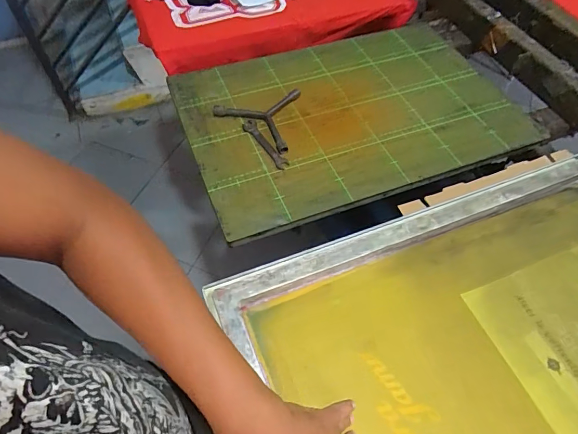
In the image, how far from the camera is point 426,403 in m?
0.434

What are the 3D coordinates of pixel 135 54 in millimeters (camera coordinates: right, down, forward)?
(-697, -737, 1770)

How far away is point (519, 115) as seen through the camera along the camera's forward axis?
70.1 cm

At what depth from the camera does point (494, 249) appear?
548 mm

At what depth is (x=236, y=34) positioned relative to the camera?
843 mm

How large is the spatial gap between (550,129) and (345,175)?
40.6cm

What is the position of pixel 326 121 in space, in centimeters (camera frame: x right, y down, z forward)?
(6.7, -17.1, 69.9)

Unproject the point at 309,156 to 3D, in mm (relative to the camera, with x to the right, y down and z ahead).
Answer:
(33, -100, 645)

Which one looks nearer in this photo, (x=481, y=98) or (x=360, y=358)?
(x=360, y=358)

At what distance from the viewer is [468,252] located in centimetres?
54.3

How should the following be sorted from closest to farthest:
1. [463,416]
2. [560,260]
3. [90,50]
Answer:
[463,416]
[560,260]
[90,50]

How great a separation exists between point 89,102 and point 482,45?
178.9 centimetres

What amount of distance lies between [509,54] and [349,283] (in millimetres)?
615

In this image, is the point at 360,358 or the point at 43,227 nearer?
the point at 43,227

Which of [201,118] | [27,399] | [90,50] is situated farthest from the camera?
[90,50]

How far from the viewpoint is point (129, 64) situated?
5.980ft

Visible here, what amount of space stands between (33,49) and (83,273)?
210.8 centimetres

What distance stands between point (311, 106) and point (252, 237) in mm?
292

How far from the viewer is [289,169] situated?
633 millimetres

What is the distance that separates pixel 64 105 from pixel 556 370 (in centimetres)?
221.6

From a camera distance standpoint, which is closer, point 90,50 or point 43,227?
point 43,227

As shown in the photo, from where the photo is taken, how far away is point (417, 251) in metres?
0.538

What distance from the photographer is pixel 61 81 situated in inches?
75.47
